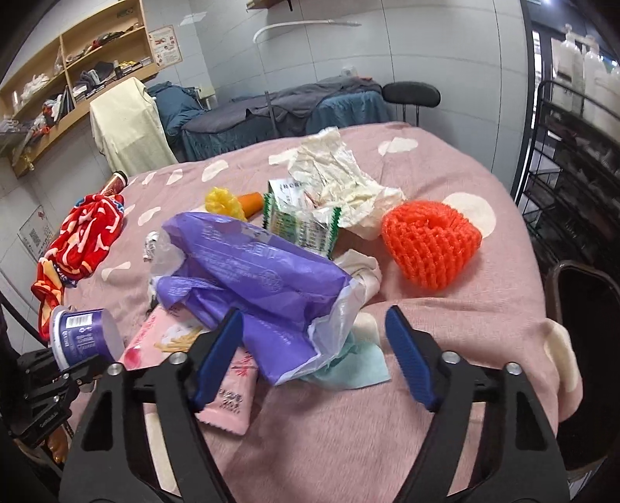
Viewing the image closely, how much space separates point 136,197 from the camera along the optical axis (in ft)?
1.939

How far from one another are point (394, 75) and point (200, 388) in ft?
4.715

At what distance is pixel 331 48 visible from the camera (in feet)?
3.577

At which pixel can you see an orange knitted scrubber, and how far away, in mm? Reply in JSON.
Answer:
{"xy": [430, 252], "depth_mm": 158}

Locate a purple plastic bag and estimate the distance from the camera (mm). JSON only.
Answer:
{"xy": [252, 279], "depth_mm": 140}

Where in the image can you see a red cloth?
(81, 247)

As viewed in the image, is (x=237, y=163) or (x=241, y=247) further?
(x=237, y=163)

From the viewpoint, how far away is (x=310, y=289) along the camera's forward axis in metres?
0.131

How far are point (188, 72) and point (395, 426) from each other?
3.233 m

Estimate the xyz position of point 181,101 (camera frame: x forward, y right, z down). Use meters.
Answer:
(1.782, -1.339, -1.494)

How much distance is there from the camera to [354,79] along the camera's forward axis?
959 mm

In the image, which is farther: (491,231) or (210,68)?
(210,68)

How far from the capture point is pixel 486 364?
0.340 ft

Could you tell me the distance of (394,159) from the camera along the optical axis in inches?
11.32

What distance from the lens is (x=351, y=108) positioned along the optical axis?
0.876 meters

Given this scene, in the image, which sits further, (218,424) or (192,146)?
(192,146)

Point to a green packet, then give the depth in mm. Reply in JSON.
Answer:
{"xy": [302, 220], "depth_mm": 190}

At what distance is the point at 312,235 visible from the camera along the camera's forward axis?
18.3cm

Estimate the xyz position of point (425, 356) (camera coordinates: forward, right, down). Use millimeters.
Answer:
(74, 41, 39)

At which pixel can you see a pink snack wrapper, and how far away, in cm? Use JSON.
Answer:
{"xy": [229, 402], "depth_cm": 10.9}

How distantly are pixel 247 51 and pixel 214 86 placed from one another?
0.932m

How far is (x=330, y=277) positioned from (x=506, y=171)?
1.289 metres
